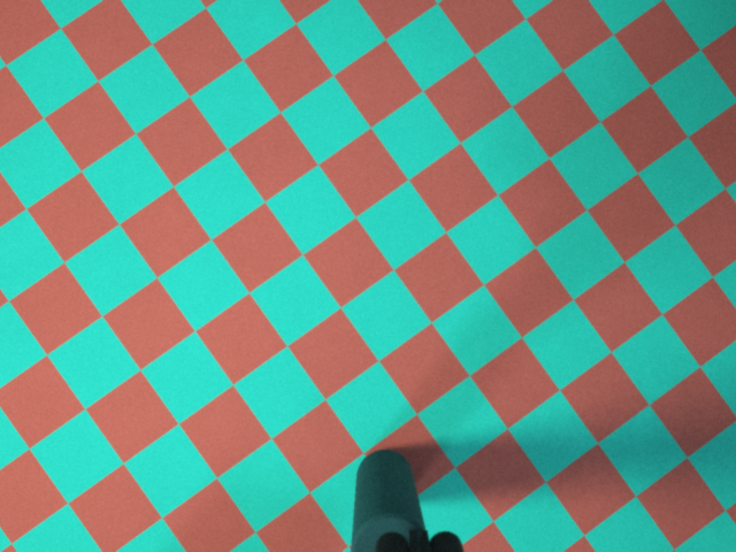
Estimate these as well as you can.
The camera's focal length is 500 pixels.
[request] Can you tell me whether the cylinder at (384, 500) or the surface at (346, 22) is closer to the camera?
[reply] the cylinder at (384, 500)
[request] Tell me the distance from the viewpoint to the surface at (305, 198). (in cm)
[reply] approx. 20.8 cm
[request] Let me check the distance from the cylinder at (384, 500) to the surface at (148, 447). (in cm)
[reply] approx. 10.7 cm
